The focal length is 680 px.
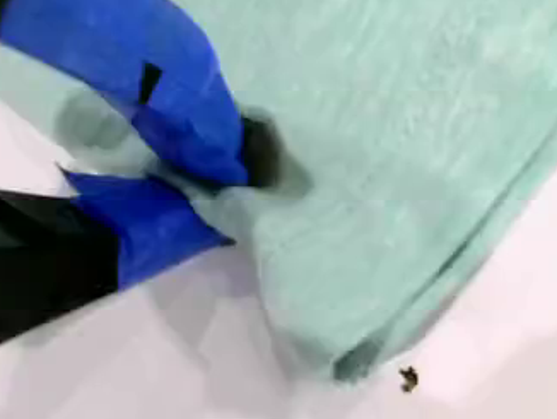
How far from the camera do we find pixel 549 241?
0.080 meters

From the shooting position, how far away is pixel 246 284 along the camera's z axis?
4.10 inches

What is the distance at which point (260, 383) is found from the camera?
100 mm

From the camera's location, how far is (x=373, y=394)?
9.0 centimetres

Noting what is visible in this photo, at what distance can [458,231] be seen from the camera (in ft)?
0.277

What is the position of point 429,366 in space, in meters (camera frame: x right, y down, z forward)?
(0.020, 0.020, 0.086)

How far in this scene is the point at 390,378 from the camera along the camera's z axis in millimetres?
88

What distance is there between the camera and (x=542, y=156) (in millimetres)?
82

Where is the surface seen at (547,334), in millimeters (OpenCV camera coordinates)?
(32, 15, 78)

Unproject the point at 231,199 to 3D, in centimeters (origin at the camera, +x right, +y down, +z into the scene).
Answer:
(-0.7, -0.1, 9.9)

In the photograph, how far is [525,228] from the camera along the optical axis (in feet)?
0.269

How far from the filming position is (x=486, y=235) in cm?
8.4
